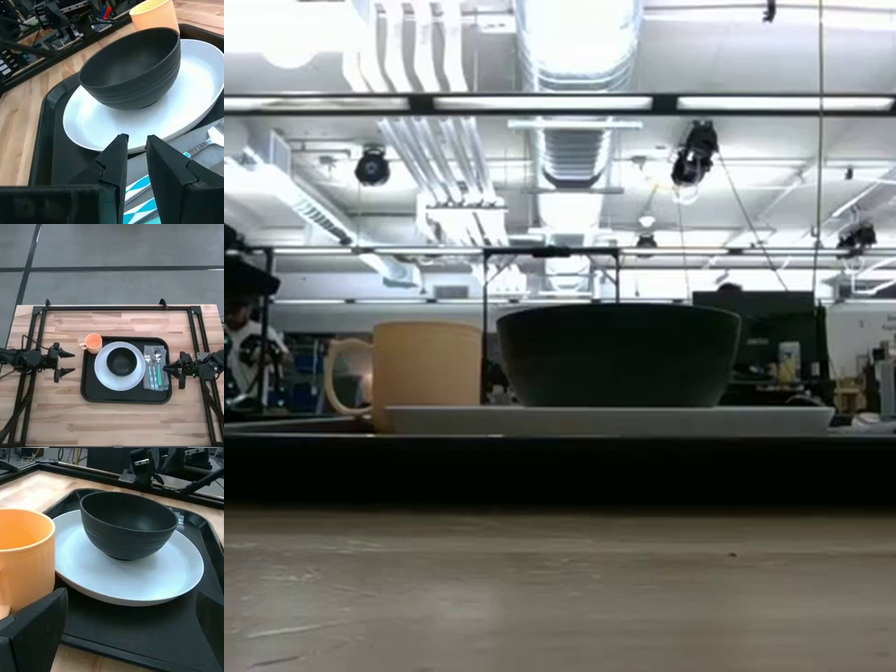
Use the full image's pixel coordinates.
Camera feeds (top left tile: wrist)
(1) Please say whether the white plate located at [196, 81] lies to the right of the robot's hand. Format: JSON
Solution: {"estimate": true}
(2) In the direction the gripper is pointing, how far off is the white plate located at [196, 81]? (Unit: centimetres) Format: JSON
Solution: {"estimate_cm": 20.0}
